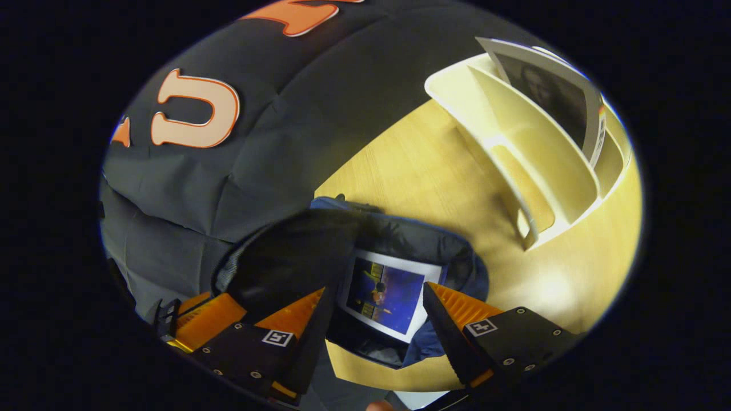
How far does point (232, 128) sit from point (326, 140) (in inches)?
10.51

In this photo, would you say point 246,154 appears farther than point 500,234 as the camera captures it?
Yes

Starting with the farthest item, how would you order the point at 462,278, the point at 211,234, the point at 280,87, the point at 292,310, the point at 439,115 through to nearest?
1. the point at 211,234
2. the point at 439,115
3. the point at 280,87
4. the point at 462,278
5. the point at 292,310

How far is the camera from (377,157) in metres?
0.483

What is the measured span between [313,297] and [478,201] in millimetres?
293

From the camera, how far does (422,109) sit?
421 mm

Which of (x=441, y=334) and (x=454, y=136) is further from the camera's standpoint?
(x=454, y=136)

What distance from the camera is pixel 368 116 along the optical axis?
428 millimetres

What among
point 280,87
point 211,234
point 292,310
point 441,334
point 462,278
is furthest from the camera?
point 211,234

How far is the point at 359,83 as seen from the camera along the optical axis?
1.049 ft

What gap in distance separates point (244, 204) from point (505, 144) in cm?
75.7

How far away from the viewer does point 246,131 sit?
0.351 metres

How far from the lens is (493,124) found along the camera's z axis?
0.227 meters

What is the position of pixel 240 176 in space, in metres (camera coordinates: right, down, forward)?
(-0.407, -0.122, 0.481)

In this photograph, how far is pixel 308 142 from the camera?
454 mm

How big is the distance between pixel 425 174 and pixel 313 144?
1.032ft

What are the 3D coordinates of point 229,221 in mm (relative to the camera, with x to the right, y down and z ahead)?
(-503, 47, 535)

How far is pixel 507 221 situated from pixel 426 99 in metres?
0.403

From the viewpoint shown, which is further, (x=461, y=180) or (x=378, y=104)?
(x=378, y=104)

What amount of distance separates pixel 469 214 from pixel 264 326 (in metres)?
0.320

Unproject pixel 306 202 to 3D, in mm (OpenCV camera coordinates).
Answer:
(-236, -33, 685)

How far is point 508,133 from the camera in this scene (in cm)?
23.3

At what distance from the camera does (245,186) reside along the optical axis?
0.516 meters
